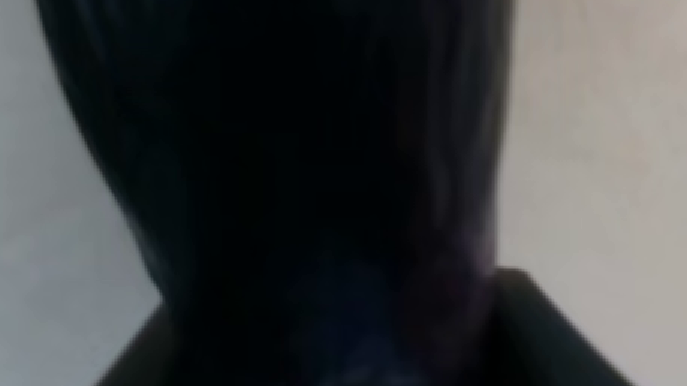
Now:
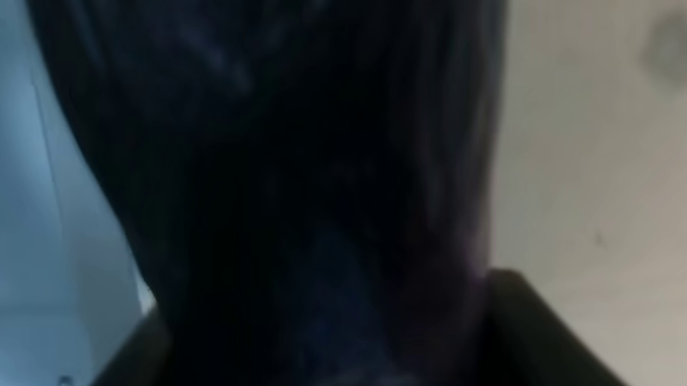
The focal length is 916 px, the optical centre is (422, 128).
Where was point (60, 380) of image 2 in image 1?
out of view
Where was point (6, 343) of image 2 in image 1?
out of view
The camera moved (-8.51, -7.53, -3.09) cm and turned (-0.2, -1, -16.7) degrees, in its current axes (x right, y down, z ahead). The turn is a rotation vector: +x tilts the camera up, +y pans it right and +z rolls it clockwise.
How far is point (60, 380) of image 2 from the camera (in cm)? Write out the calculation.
In image 1: out of view, so can't triangulate
Depth ≈ 49.1 cm
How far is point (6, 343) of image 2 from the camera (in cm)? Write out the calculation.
In image 1: out of view, so can't triangulate
Depth ≈ 48.6 cm
